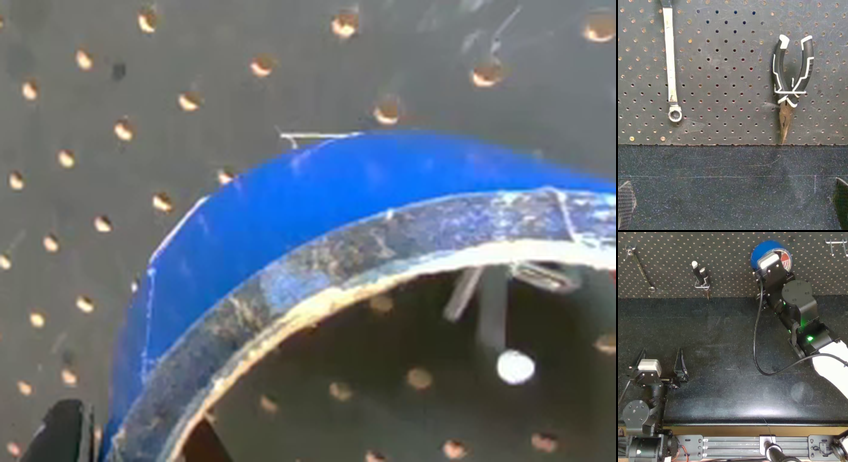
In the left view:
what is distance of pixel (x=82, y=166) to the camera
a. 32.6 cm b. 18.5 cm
b. 18.5 cm
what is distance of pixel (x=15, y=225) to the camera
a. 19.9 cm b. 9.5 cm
a. 19.9 cm
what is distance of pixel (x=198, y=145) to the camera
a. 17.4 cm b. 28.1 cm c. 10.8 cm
a. 17.4 cm
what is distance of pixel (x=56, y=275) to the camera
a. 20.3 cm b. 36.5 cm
a. 20.3 cm
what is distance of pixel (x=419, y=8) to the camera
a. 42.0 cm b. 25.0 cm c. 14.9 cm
c. 14.9 cm
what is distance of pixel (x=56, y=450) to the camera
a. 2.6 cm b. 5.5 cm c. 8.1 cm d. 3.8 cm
c. 8.1 cm
